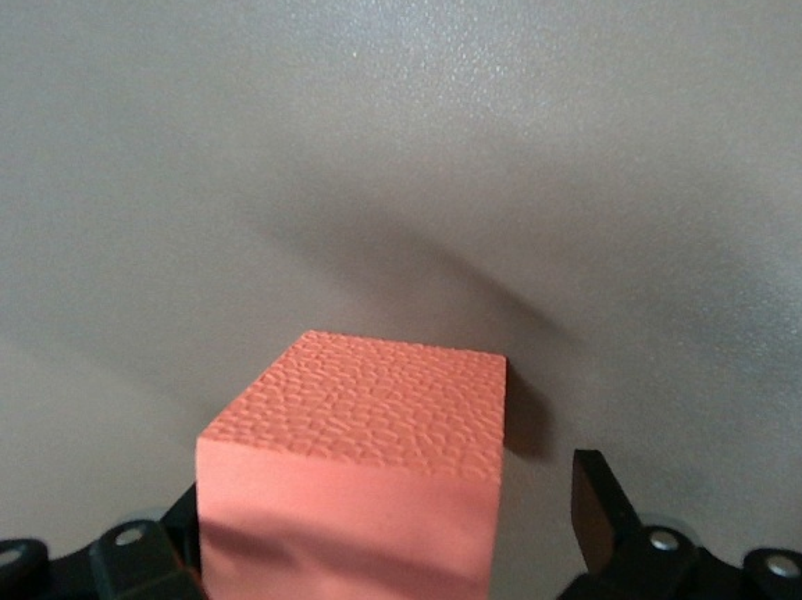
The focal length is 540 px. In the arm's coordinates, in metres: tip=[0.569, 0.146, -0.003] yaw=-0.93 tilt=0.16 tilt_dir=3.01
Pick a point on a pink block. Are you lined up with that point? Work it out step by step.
Pink block: at (350, 471)
Going straight down, the gripper lands at: (419, 463)
Offset right in the image ≈ -0.002 m
Offset up in the image ≈ 0.034 m
Image right, in the arm's axes = (cos(yaw), sin(yaw)) = (cos(-0.93), sin(-0.93)) = (0.598, -0.802)
Image up, in the arm's axes = (-sin(yaw), cos(yaw)) = (0.802, 0.598)
Move = offset right × image right + offset up × image up = -0.002 × (0.598, -0.802) + 0.034 × (0.802, 0.598) = (0.026, 0.022) m
New position = tip + move = (0.569, 0.146) + (0.026, 0.022) = (0.595, 0.168) m
Distance to move = √(0.026² + 0.022²) = 0.034 m
Lined up (within 0.02 m)? 0.034 ≥ 0.02, so no
